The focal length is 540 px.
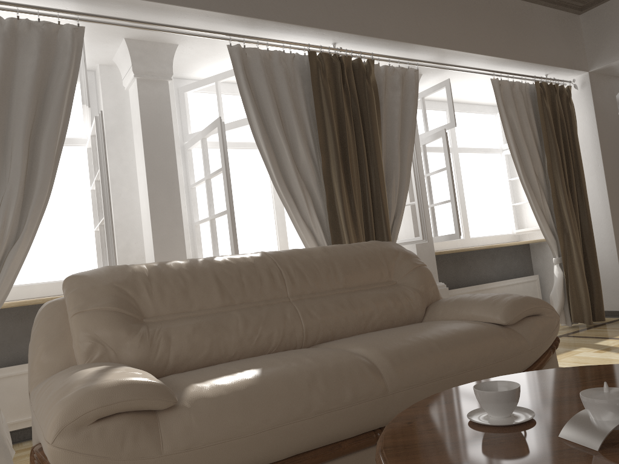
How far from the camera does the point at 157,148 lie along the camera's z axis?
3334 mm

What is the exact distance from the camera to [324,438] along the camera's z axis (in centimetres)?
171

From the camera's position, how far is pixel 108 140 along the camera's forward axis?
11.6 ft

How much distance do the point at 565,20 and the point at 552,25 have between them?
8.8 inches

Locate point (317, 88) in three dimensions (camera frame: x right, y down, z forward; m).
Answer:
(0.05, -0.94, 3.51)

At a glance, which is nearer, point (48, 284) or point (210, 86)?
point (48, 284)

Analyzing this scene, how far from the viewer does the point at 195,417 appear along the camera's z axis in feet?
4.99

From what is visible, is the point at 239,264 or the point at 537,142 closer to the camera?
the point at 239,264

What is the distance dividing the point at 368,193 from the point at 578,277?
7.48 ft

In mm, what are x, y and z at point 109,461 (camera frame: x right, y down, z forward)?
(-510, 585, 1364)

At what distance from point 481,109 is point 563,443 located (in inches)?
203

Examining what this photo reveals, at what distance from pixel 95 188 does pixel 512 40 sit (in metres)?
3.50

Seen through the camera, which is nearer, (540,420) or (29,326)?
(540,420)

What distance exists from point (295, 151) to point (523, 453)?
267 cm

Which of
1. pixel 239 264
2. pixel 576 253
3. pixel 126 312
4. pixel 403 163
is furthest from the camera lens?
pixel 576 253

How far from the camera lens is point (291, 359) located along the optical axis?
187cm

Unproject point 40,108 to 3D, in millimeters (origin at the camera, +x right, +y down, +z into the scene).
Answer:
(-1364, -627, 2720)

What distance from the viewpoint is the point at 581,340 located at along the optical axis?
13.3 feet

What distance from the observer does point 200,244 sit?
3855 millimetres

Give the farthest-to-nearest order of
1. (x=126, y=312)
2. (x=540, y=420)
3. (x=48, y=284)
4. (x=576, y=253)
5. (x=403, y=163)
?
(x=576, y=253)
(x=403, y=163)
(x=48, y=284)
(x=126, y=312)
(x=540, y=420)

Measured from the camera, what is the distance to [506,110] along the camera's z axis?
4.65 metres

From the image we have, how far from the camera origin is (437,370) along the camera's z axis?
198cm

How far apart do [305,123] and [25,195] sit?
5.59 ft
